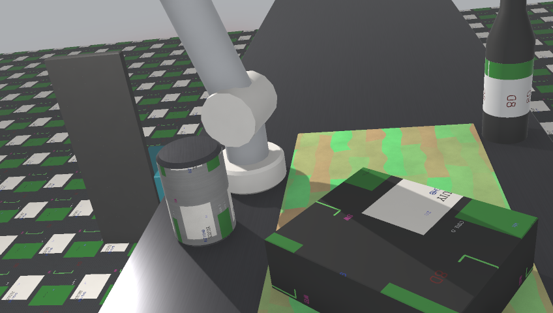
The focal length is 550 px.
ok so the can located at (197, 190) and the box located at (402, 250), which one is further away from the camera in this shot
Comparing the can located at (197, 190) with the box located at (402, 250), the object at greater depth is the can.
ok so pixel (207, 219) and pixel (349, 296), which one is further away from the camera in this shot
Comparing pixel (207, 219) with pixel (349, 296), the object at greater depth is pixel (207, 219).
ok so pixel (327, 127) and pixel (224, 114), which one is further away from the camera in this shot
Comparing pixel (327, 127) with pixel (224, 114), the object at greater depth is pixel (327, 127).
ok so pixel (357, 215) and pixel (473, 253), which one is further away from the camera in this shot
Comparing pixel (357, 215) with pixel (473, 253), the object at greater depth is pixel (357, 215).
Depth estimate for pixel (91, 236), please. Give it in meters.
The camera is separated from pixel (91, 236) by 2.29 m.
Checking: how far is the box located at (402, 250) from the can located at (197, 190) in meters?
The distance of the box located at (402, 250) from the can located at (197, 190) is about 0.23 m.
how far pixel (91, 236) from pixel (357, 215)
Give it in meters.
Going straight from pixel (91, 236) to pixel (357, 215) covers 1.96 m.
